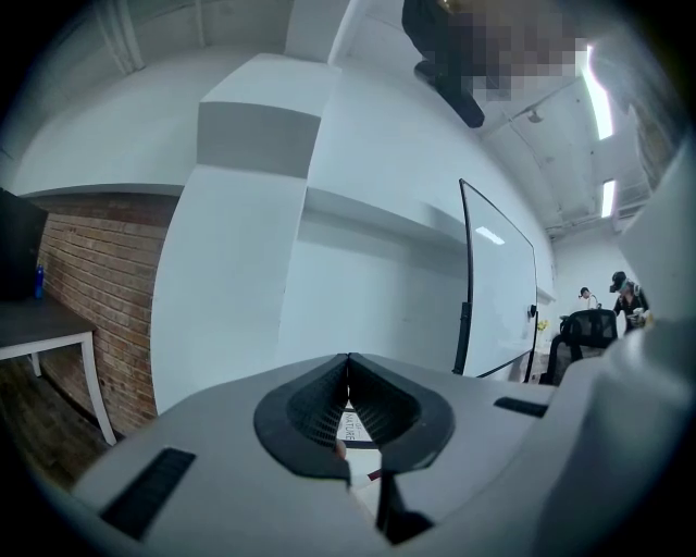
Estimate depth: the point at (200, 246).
37.0 cm

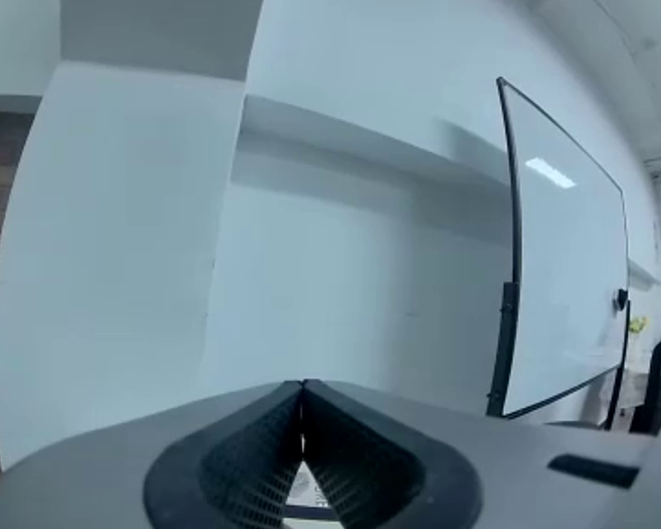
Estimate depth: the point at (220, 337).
61.3 cm

